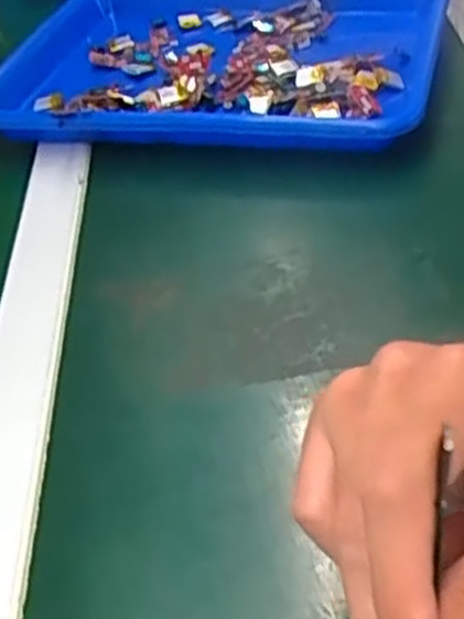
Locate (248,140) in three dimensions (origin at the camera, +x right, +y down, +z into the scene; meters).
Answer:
(0.011, -0.114, 0.551)

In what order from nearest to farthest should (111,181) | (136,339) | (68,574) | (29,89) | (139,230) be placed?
1. (68,574)
2. (136,339)
3. (139,230)
4. (111,181)
5. (29,89)

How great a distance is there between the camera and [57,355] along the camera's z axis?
1.469ft

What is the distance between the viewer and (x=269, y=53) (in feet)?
2.103

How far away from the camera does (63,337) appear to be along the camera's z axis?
45.4cm

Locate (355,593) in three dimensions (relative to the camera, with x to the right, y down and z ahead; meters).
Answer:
(0.034, 0.079, 0.225)

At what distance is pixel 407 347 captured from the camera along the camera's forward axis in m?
0.253

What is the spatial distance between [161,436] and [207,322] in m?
0.077

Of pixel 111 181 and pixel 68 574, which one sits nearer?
pixel 68 574

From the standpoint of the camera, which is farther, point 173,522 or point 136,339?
point 136,339

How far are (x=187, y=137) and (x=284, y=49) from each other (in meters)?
0.151

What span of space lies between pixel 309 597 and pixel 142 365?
0.518ft

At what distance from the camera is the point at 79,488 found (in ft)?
1.228

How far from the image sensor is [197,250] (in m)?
0.487

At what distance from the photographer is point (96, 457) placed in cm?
38.7

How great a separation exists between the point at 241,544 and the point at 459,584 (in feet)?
0.432

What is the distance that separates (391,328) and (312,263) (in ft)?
0.223

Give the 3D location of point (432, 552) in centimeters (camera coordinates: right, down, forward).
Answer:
(5.2, 6.3, 20.7)

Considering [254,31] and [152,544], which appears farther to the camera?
[254,31]

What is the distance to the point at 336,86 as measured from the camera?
0.576 m

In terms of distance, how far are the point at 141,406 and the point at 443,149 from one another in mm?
281

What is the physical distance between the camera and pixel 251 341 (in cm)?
42.9

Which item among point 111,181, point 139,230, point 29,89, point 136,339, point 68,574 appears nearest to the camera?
point 68,574
